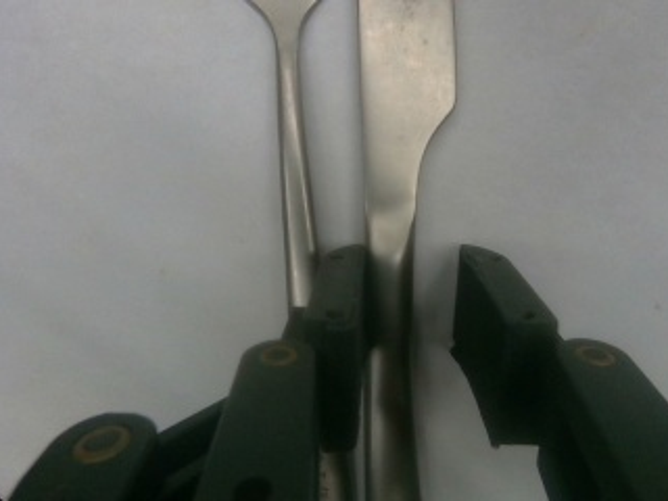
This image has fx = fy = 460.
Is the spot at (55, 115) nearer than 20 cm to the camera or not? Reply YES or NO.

YES

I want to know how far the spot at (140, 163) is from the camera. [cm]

The spot at (140, 163) has a depth from the camera of 10.9 cm.

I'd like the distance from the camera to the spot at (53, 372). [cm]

The distance between the camera and the spot at (53, 372) comes out to 12.0 cm.

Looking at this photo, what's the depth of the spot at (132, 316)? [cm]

The distance from the camera to the spot at (132, 316) is 11.6 cm.

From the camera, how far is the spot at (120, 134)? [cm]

By my estimate, the spot at (120, 134) is 10.8 cm from the camera.

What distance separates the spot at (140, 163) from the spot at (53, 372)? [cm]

Taking depth into account, the spot at (140, 163) and the spot at (53, 372) are 5.8 cm apart.

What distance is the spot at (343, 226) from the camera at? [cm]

The depth of the spot at (343, 226) is 10.8 cm.

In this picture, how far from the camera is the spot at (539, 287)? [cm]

The spot at (539, 287) lies at roughly 10.7 cm from the camera.

